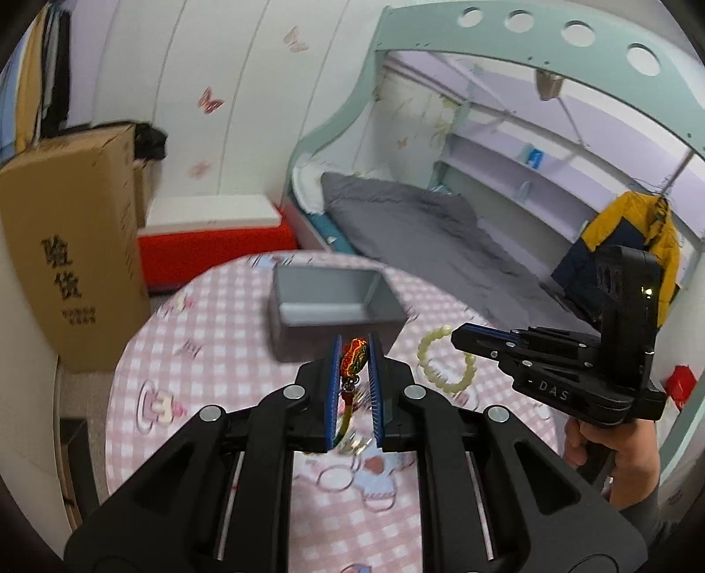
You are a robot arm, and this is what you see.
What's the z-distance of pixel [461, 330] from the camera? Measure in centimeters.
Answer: 19.2cm or so.
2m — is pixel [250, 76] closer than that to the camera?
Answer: Yes.
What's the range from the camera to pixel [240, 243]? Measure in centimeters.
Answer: Its depth is about 112.8cm.
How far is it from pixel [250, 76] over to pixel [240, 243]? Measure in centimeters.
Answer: It comes to 80.5cm.
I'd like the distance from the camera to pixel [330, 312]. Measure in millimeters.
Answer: Its depth is about 359mm.
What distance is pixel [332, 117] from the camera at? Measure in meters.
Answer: Approximately 1.310m.
